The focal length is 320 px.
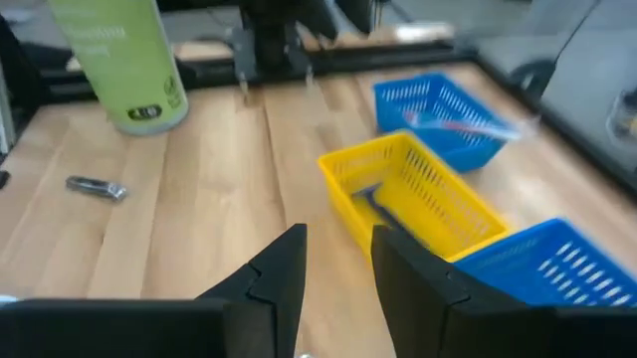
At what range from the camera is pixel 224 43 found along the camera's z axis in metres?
0.625

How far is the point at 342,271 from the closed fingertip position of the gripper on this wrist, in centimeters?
20.3

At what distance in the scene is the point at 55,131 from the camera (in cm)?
43.7

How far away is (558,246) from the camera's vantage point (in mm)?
277

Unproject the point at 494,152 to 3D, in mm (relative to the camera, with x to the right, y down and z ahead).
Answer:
(209, -32, 375)

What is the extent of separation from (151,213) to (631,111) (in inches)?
103.97

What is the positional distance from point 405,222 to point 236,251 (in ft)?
0.570

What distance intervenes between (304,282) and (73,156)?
0.436m

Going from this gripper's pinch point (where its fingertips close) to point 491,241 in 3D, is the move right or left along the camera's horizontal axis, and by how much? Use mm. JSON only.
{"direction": "right", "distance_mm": 131}

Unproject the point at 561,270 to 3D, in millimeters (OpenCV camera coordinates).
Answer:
(213, 79, 277)

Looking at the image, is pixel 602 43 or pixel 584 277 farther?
pixel 602 43

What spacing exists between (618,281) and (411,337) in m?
0.268

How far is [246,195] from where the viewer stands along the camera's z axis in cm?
36.2

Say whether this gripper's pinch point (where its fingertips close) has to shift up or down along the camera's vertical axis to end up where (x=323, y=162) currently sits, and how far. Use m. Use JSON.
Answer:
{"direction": "up", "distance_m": 0.036}

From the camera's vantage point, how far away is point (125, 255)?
1.011 ft

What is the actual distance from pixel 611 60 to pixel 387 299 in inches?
133.49

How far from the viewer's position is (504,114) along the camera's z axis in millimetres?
479

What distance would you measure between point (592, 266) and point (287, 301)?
297mm

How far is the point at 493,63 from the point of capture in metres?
0.551

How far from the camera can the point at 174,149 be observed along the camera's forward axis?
0.414 metres

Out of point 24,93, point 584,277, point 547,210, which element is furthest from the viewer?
point 24,93

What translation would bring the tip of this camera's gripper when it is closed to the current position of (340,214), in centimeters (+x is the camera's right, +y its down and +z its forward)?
(1.5, 1.6, 22.3)

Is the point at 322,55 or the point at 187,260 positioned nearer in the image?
the point at 187,260

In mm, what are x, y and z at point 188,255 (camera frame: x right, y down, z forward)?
(-122, 72, 309)

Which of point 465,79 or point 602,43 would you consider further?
point 602,43

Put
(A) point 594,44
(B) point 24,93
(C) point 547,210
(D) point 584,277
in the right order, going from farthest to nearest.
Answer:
1. (A) point 594,44
2. (B) point 24,93
3. (C) point 547,210
4. (D) point 584,277

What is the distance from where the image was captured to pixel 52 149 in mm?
411
